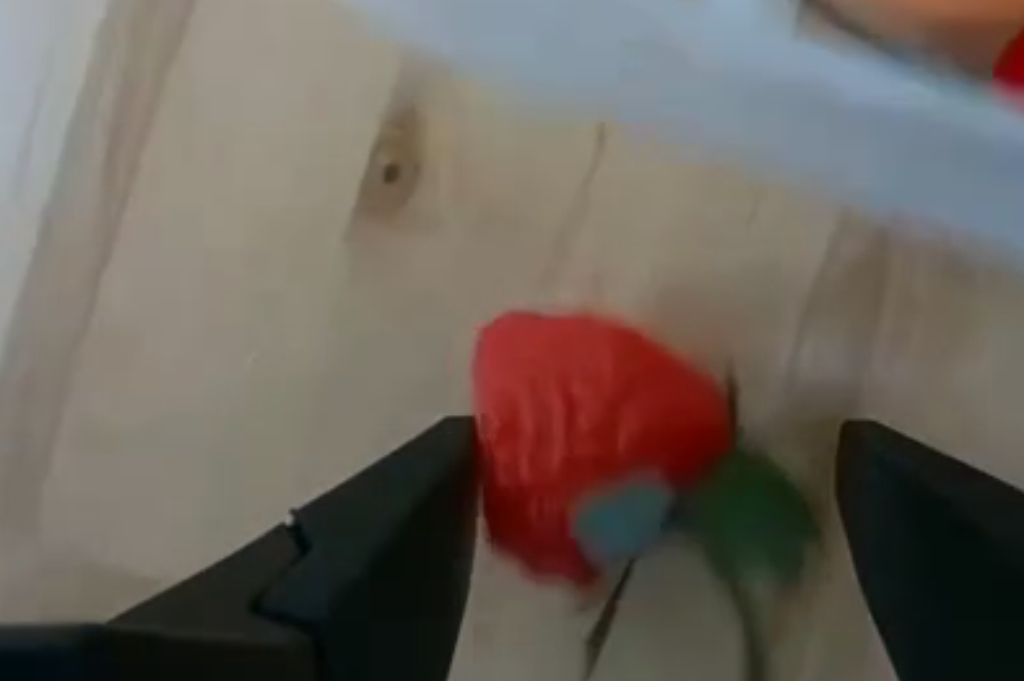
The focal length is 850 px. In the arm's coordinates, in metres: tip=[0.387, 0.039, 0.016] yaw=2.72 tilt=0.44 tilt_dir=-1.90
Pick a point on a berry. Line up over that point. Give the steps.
Berry: pixel (593, 435)
Where the gripper would land: (662, 452)
Error right in the image: about -0.009 m
Error up in the image: about 0.003 m
Image right, in the arm's axes = (cos(yaw), sin(yaw)) = (cos(2.72), sin(2.72)) = (-0.912, 0.409)
Image up, in the arm's axes = (-sin(yaw), cos(yaw)) = (-0.409, -0.912)
Move = error right * image right + error up * image up = -0.009 * (-0.912, 0.409) + 0.003 * (-0.409, -0.912) = (0.007, -0.006) m
Goal = tip + move = (0.387, 0.039) + (0.007, -0.006) = (0.394, 0.033) m
Length of the move = sqrt(0.007^2 + (-0.006)^2) = 0.009 m
Already lined up (within 0.02 m)? 0.009 < 0.02, so yes
